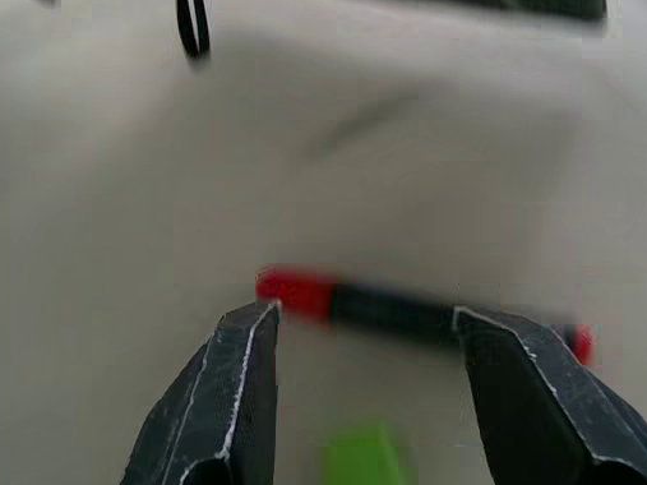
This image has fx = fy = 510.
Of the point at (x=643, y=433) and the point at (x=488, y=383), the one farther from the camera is the point at (x=488, y=383).
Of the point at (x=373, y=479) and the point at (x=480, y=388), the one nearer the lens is the point at (x=480, y=388).
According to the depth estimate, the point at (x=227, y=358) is 0.070 m from the camera.
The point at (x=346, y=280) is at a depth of 0.198 m.
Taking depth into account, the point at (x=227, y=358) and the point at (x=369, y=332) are 0.118 m apart.
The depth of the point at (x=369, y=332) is 0.183 m.
